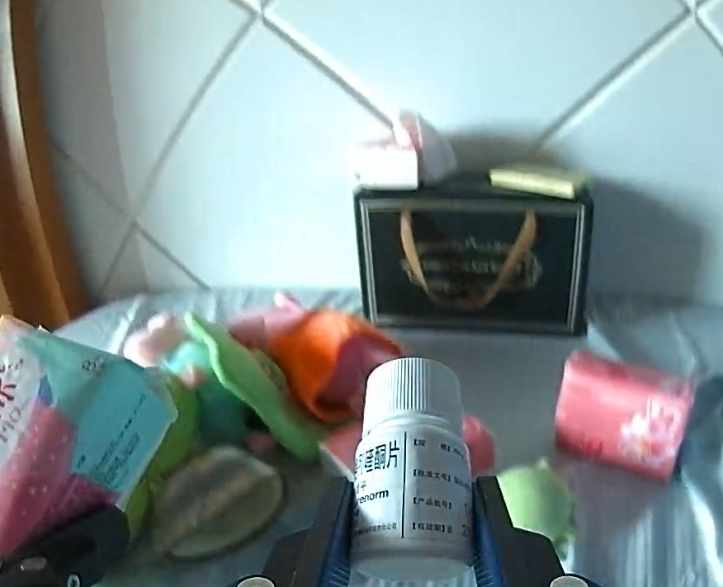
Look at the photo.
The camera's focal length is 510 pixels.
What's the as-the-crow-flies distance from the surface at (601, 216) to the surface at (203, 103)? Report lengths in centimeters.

61.1 cm

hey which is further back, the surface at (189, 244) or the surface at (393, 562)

the surface at (189, 244)

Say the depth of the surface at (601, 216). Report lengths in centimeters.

64.9 cm

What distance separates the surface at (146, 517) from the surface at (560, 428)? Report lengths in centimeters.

36.1 cm

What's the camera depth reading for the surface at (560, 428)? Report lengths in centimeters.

40.6 cm

